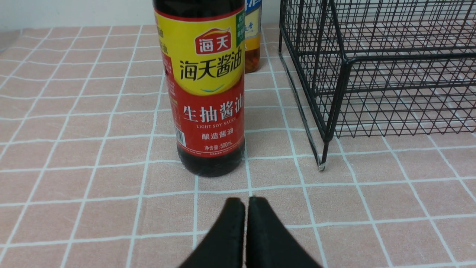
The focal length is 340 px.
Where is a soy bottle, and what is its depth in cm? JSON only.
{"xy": [206, 86], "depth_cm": 23.0}
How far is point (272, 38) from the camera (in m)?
0.518
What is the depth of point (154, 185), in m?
0.303
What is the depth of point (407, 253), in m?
0.254
